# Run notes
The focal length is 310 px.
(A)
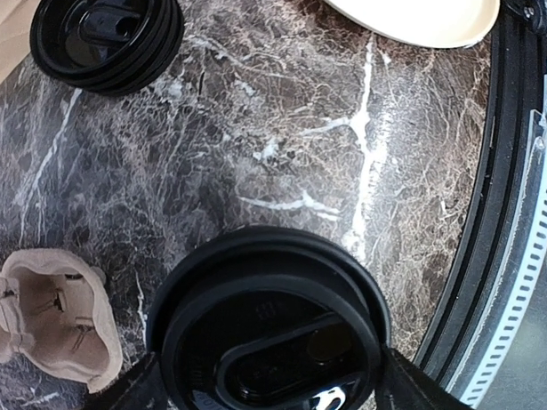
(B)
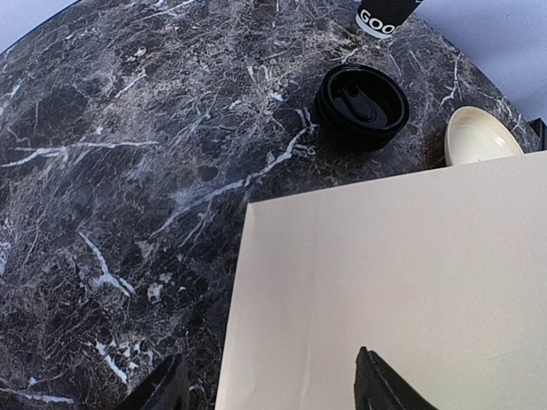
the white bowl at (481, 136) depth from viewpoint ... 14.0 inches
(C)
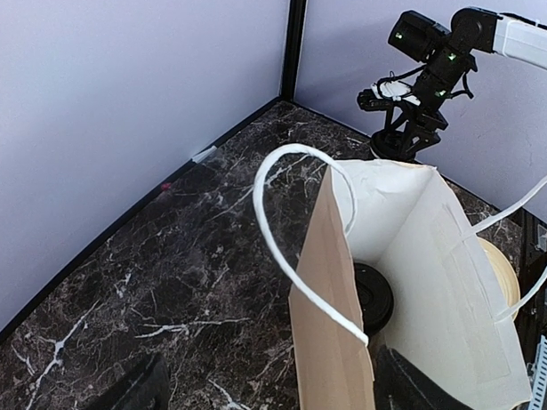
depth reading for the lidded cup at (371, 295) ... 12.3 inches
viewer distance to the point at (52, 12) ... 9.6 inches
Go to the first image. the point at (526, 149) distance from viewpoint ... 8.4 inches
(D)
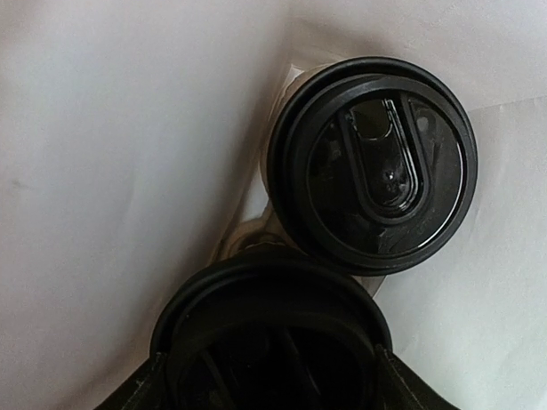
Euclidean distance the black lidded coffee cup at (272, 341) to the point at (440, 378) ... 7.5 inches
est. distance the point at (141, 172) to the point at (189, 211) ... 1.3 inches
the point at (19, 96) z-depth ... 3.2 inches
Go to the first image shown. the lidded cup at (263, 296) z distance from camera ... 3.4 inches
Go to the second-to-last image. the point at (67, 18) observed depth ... 10.4 inches
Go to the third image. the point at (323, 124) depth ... 28.8 inches
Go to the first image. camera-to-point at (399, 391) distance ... 2.8 inches
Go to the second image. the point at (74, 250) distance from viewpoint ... 8.5 inches
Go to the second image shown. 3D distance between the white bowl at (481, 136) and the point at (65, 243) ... 20.0 inches
